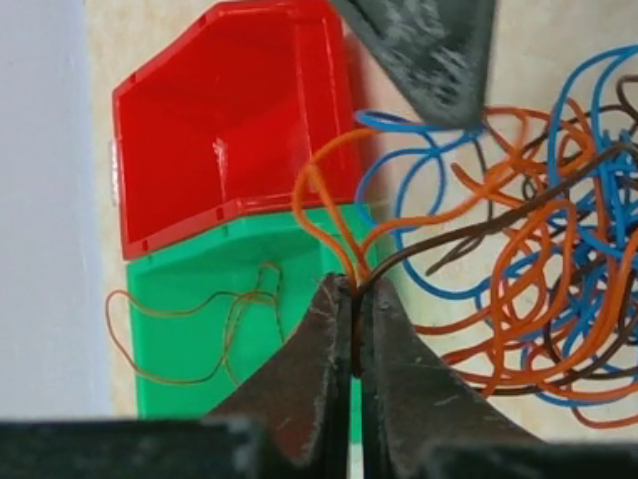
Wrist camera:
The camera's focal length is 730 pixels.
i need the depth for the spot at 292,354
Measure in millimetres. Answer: Roughly 102 mm.
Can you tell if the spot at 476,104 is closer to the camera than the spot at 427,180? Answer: Yes.
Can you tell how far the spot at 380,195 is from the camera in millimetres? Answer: It's roughly 412 mm from the lens.
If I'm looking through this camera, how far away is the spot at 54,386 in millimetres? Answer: The spot at 54,386 sits about 694 mm away.
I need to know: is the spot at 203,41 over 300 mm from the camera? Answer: Yes.
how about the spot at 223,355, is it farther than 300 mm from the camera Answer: Yes.
